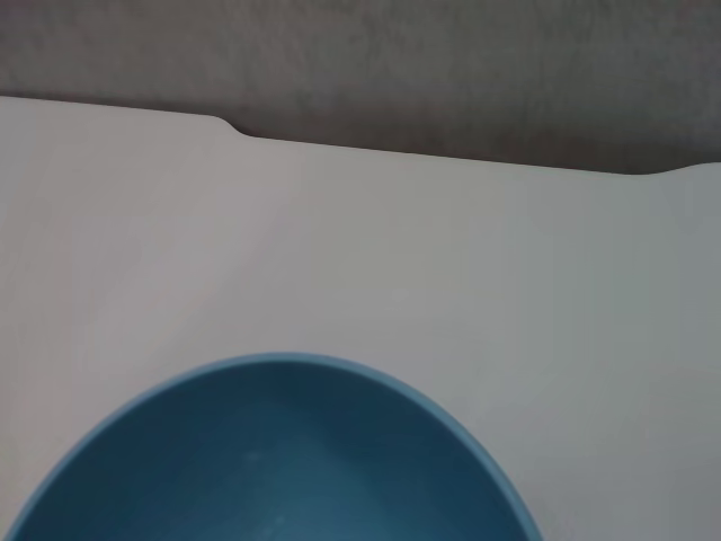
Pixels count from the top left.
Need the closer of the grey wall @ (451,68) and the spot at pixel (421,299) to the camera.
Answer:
spot at pixel (421,299)
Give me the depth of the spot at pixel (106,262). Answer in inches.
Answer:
19.3
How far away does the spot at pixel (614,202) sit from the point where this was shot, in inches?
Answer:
17.7
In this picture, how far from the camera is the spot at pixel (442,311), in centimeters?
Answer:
40.2
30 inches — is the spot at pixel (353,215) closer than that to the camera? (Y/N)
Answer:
Y
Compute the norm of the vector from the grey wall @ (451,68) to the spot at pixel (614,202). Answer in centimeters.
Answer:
14.7
